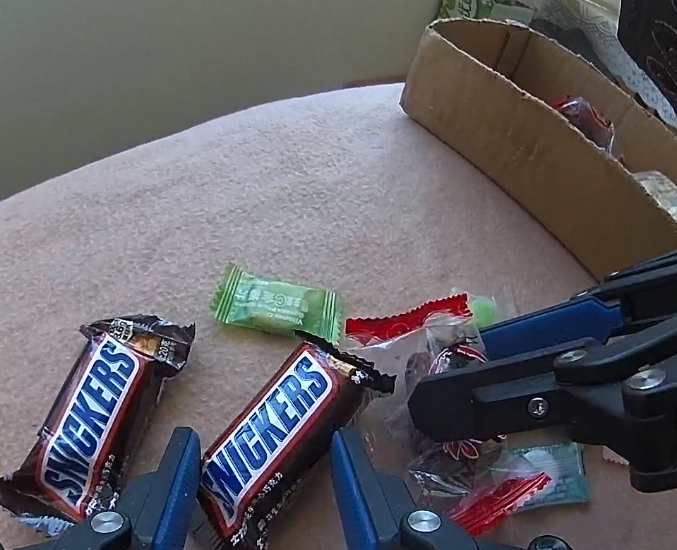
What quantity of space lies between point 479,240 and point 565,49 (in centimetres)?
21.1

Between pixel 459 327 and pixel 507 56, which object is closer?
pixel 459 327

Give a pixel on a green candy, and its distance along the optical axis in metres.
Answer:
[274, 306], 0.150 metres

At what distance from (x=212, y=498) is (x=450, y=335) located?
8.0cm

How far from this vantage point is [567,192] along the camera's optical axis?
0.174 meters

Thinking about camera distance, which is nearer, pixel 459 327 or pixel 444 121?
pixel 459 327

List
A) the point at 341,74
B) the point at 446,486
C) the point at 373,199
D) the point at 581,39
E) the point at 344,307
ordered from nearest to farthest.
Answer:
the point at 446,486
the point at 344,307
the point at 373,199
the point at 341,74
the point at 581,39

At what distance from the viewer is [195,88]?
591mm

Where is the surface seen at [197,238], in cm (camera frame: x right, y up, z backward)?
(-5.6, 1.5, -16.7)

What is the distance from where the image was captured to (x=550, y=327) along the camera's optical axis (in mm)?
121

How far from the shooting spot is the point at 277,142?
0.703 ft

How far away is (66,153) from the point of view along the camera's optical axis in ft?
1.681

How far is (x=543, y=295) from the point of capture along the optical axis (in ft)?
0.621

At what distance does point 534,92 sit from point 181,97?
49.2 centimetres

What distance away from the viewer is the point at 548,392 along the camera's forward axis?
8.4 cm

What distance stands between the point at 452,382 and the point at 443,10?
2.919 ft

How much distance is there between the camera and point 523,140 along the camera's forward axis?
0.585 ft

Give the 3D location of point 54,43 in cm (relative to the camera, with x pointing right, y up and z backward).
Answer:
(-32.6, 30.0, -39.2)
